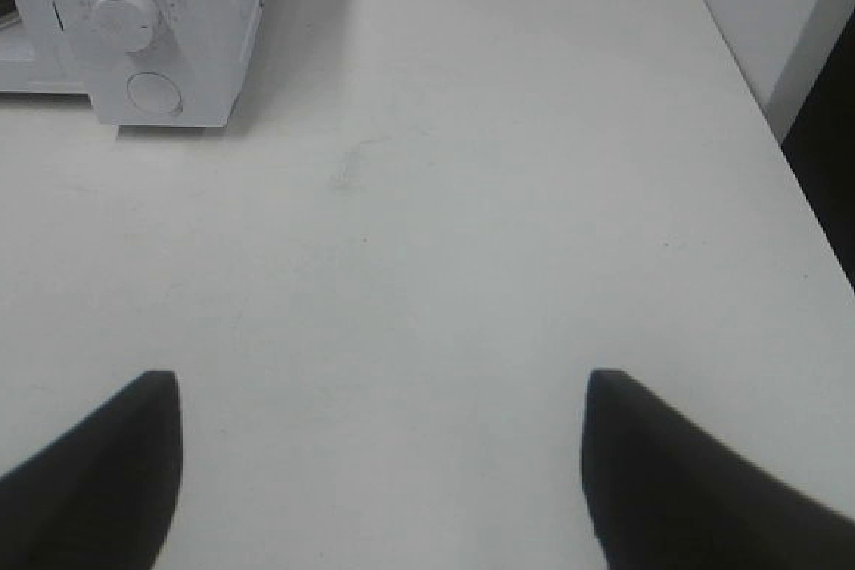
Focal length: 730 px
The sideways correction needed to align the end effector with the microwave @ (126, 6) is 14.6 cm left.
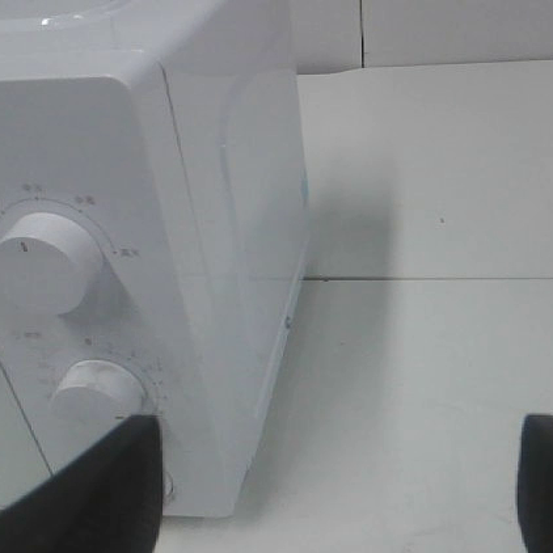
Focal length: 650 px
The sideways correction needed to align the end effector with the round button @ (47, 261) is 10.6 cm left.
